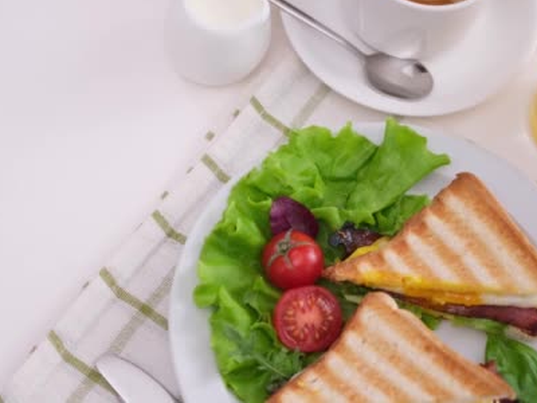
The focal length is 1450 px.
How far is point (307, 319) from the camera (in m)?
0.787
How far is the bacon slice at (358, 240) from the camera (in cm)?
81.6
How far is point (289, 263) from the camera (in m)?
0.792
